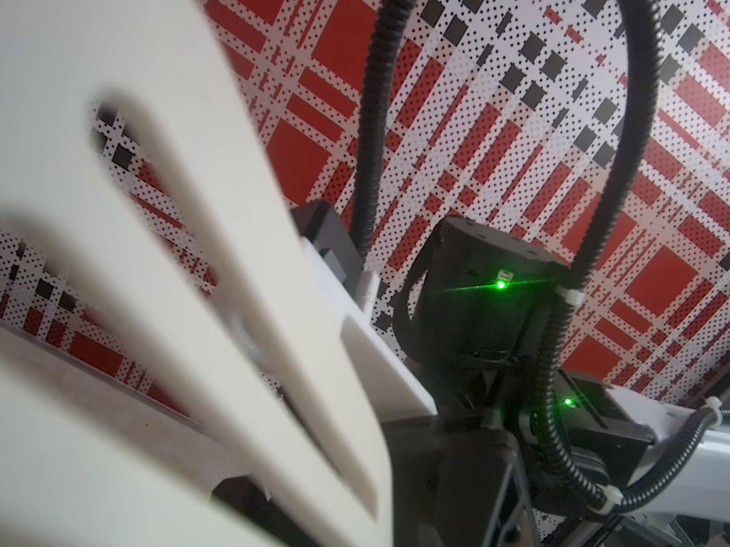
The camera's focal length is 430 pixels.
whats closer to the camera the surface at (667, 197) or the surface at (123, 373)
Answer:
The surface at (667, 197).
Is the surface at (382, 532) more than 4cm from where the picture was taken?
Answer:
Yes.
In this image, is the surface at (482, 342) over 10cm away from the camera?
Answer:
Yes.
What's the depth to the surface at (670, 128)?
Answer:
49.3cm.
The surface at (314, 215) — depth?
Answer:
12.9cm.
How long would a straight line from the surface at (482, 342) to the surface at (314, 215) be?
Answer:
11.0cm.
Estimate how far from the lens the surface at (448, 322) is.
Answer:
20.2cm.
